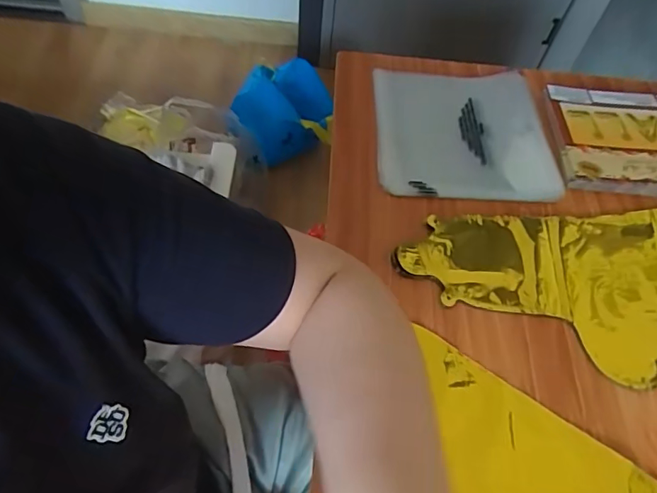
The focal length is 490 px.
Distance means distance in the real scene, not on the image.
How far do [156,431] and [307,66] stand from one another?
128.3 cm

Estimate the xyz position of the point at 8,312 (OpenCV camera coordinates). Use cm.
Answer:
(-13.7, 2.8, 20.9)

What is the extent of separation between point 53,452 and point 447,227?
0.408m

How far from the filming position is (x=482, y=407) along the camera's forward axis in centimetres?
42.6

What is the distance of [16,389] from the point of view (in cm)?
21.0

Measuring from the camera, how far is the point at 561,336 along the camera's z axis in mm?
472

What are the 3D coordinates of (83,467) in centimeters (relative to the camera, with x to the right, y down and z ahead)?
(-12.2, 11.0, 24.3)

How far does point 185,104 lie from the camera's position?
1417 mm

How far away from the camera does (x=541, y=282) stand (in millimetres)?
497

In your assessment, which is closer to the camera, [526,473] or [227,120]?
[526,473]

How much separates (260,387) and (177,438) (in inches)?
13.00

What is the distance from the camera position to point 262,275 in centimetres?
33.2

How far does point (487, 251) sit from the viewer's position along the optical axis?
1.677 feet

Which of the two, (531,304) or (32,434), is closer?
(32,434)

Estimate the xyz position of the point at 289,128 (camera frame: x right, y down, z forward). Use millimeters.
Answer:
(-111, -332, 1377)

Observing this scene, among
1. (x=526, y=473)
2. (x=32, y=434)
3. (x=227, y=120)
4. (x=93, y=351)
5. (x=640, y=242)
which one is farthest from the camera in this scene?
(x=227, y=120)

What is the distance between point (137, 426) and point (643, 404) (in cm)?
42.6

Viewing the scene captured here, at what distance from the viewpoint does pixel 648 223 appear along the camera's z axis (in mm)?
550

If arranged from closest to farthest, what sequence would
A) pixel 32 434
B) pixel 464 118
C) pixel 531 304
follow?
pixel 32 434 → pixel 531 304 → pixel 464 118

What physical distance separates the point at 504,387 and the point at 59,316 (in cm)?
36.2

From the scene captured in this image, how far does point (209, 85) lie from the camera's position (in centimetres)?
176.7

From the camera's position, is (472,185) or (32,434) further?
(472,185)

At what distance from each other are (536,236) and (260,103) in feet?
3.316
